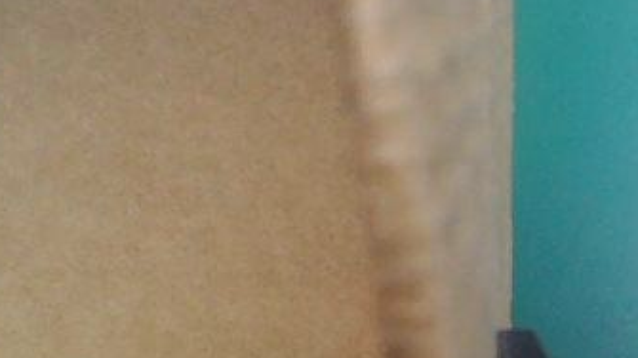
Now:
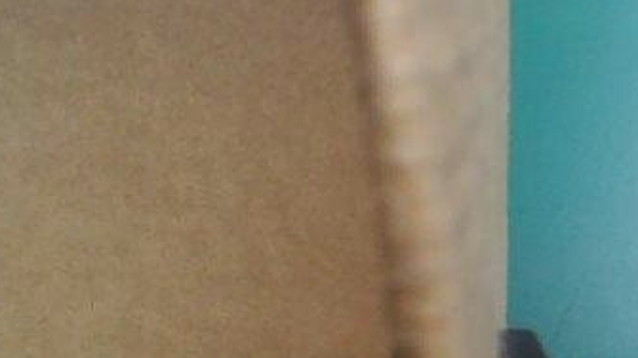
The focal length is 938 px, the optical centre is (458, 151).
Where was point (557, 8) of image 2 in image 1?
out of view
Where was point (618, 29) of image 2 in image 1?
out of view
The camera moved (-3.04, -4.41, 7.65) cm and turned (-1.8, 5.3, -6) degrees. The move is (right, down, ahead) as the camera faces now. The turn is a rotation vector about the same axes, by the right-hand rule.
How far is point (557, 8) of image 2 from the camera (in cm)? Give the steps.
Same point in image 1: out of view, so can't triangulate
Depth by eye ≈ 46.4 cm
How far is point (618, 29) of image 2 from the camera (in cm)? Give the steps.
Same point in image 1: out of view, so can't triangulate
Depth by eye ≈ 45.0 cm
